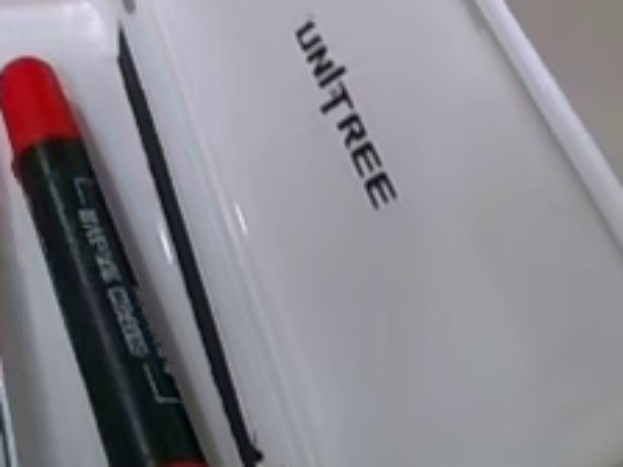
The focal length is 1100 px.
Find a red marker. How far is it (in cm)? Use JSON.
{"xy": [140, 421], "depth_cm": 21.6}
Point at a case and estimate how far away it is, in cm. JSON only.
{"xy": [432, 346], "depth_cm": 20.0}
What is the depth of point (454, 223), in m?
0.202
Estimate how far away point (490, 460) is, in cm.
18.2
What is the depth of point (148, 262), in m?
0.256
